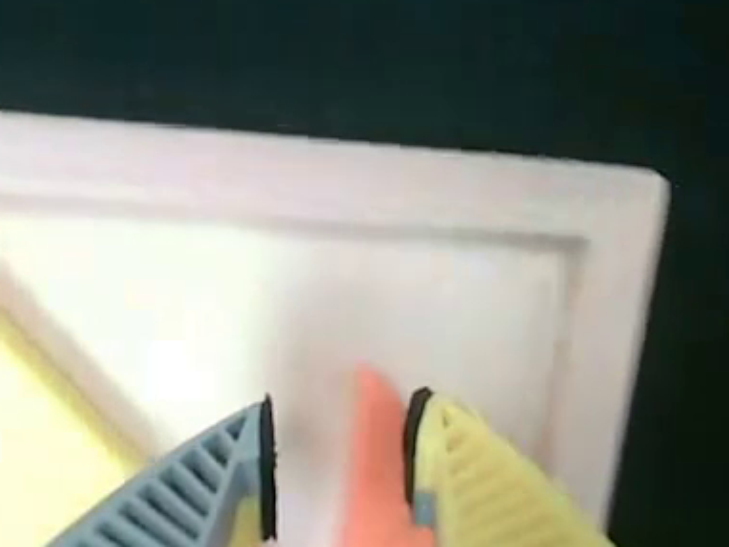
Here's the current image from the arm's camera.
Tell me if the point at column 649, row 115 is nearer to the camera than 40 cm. Yes.
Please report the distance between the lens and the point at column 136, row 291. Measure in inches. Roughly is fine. Roughly 6 in.
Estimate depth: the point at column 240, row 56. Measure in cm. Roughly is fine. Roughly 14 cm.
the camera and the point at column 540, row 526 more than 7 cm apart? Yes.
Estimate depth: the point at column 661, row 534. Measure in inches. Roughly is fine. Roughly 7 in.
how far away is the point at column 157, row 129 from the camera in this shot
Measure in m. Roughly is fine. Roughly 0.14 m.
